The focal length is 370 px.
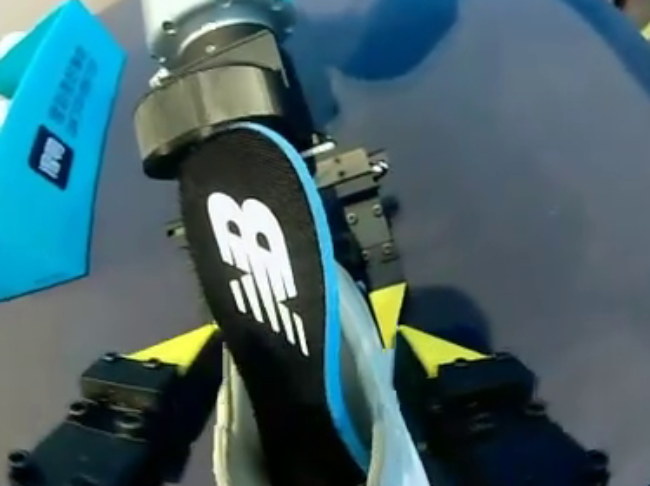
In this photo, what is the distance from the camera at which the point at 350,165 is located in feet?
0.577

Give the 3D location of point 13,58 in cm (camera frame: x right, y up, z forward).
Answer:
(-50.3, 27.4, 37.2)

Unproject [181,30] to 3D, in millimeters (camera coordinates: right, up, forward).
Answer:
(-77, 112, 162)

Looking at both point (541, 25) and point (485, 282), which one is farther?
point (541, 25)

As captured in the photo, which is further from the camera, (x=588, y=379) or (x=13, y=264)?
(x=13, y=264)

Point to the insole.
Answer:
(270, 288)

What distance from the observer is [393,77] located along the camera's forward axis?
0.299 m

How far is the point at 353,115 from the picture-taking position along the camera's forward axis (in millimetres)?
294

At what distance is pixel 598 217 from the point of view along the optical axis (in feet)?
0.688

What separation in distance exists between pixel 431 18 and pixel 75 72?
1.379 ft

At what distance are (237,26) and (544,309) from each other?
24.9cm

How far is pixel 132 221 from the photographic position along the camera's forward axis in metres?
0.321

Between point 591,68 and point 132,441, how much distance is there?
39.5 cm

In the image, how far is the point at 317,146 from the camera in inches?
7.09

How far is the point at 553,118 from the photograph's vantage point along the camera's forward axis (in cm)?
24.3

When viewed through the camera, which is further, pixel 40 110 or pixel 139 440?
pixel 40 110

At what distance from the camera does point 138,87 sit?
0.405 m

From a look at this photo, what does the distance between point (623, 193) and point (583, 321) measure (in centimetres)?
10.3
